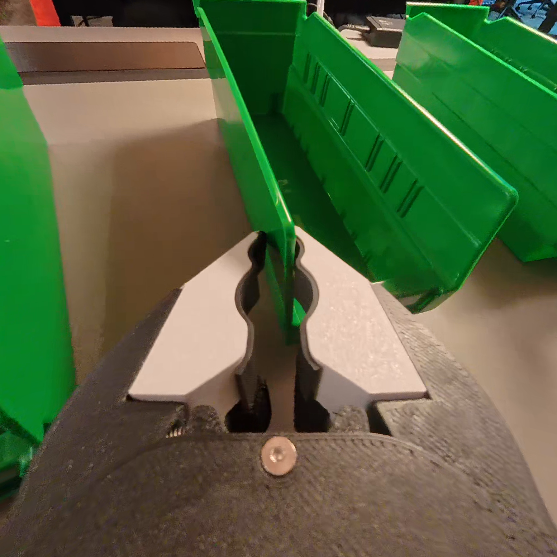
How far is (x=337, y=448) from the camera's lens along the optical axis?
5.3cm

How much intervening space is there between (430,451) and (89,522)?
2.28 inches

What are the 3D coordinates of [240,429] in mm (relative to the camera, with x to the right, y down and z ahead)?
(-20, 78, 156)

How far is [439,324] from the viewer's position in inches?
7.91

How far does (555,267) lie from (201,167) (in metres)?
0.32

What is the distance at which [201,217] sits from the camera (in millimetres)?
234

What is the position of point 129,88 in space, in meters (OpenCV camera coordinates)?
(-0.180, -0.231, 0.334)

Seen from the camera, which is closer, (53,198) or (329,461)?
(329,461)

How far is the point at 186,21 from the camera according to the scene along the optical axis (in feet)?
4.29

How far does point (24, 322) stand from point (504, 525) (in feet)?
0.48

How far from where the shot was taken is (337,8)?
4.748 ft

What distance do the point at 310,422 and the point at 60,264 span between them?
7.37 inches

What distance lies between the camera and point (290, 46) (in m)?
0.28

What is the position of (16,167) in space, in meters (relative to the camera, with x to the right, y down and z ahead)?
(-0.142, -0.061, 0.153)

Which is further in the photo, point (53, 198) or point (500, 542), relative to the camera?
point (53, 198)

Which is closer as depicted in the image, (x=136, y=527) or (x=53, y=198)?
(x=136, y=527)

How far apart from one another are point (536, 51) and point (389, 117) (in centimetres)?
23.8

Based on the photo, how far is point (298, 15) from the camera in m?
0.26

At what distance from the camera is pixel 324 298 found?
9.1 centimetres

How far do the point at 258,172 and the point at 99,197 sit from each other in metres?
0.17

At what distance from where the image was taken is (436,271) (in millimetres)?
155
